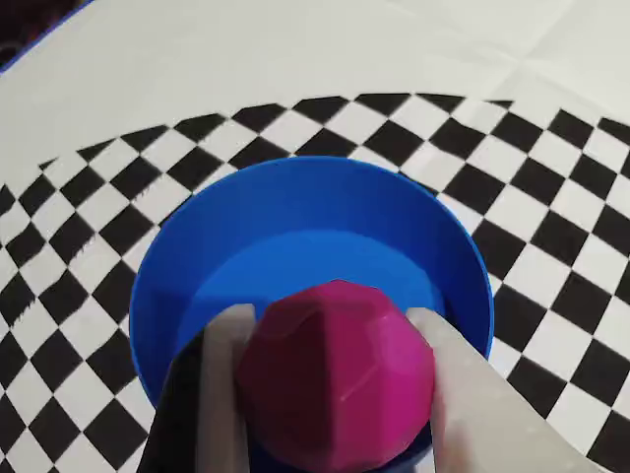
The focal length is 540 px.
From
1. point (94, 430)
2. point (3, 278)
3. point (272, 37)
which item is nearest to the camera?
point (94, 430)

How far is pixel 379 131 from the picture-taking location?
0.769 feet

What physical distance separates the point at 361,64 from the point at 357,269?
0.388 ft

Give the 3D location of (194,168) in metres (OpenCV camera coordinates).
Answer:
(-0.070, -0.028, 0.228)

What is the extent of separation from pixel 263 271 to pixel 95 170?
107mm

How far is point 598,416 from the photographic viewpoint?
0.16 metres

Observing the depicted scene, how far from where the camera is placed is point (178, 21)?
300 millimetres

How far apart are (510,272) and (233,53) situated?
0.608 ft

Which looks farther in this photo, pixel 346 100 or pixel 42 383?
pixel 346 100

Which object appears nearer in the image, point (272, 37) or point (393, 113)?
point (393, 113)

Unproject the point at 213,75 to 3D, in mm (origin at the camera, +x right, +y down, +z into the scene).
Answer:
(-74, -82, 264)

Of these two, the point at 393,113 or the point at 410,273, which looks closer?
the point at 410,273

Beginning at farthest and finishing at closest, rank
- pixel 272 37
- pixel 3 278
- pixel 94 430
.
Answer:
pixel 272 37
pixel 3 278
pixel 94 430

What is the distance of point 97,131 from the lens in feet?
0.81

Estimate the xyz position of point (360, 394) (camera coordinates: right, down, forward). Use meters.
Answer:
(0.001, 0.024, 0.079)

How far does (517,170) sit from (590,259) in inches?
2.00

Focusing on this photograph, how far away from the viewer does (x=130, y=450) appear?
158 millimetres

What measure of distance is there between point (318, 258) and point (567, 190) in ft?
0.35

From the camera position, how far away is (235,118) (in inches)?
9.60

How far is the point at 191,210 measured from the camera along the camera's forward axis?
0.539 ft

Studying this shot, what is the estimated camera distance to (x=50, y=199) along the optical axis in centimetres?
22.4

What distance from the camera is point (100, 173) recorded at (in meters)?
0.23

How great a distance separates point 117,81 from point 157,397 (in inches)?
8.20
